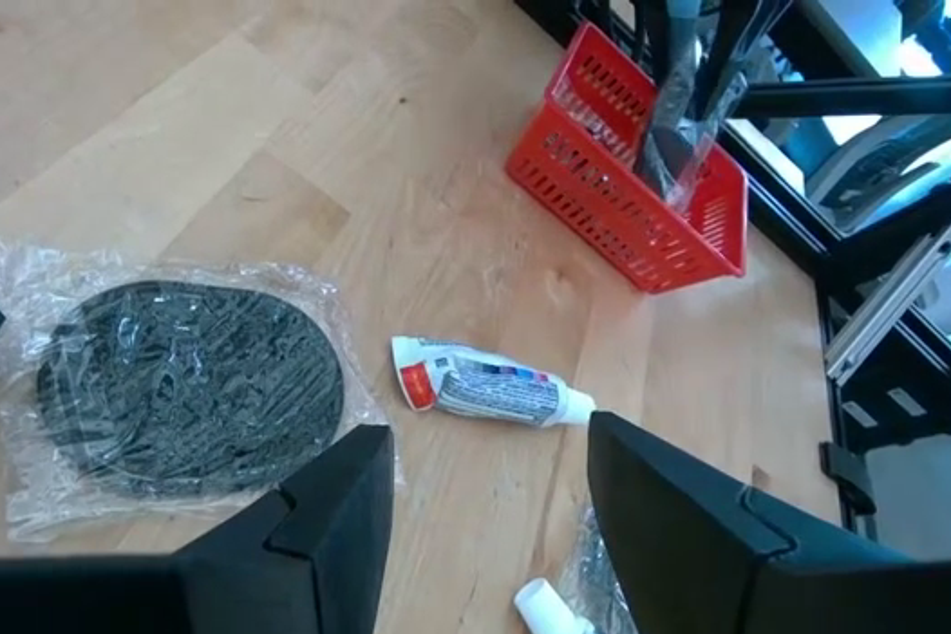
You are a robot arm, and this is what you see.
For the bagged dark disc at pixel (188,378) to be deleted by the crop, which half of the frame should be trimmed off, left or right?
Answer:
left
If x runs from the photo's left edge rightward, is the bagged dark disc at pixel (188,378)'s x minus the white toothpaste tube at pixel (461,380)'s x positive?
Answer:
no
